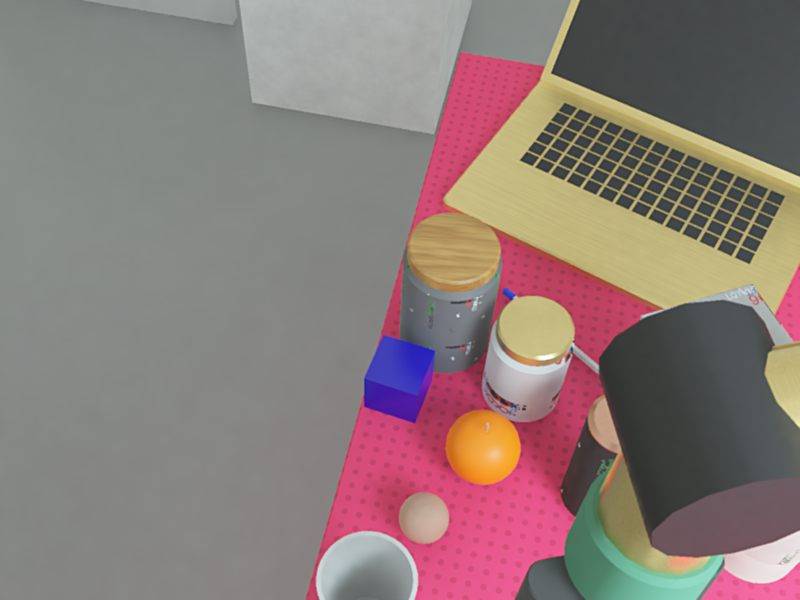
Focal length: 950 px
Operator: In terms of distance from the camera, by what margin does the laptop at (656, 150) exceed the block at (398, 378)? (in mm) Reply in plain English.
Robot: In this image, the laptop at (656, 150) is behind the block at (398, 378) by roughly 227 mm.
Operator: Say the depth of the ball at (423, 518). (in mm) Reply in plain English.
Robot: Looking through the camera, the ball at (423, 518) is about 760 mm away.
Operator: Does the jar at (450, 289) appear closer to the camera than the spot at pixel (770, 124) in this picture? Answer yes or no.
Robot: yes
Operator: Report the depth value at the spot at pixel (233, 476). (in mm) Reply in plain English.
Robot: Judging by eye, the spot at pixel (233, 476) is 1545 mm from the camera.
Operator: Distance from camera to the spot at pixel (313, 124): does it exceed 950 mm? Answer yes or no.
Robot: yes
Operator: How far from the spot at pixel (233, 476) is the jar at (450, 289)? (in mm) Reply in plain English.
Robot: distance from the jar at (450, 289) to the spot at pixel (233, 476) is roughly 875 mm
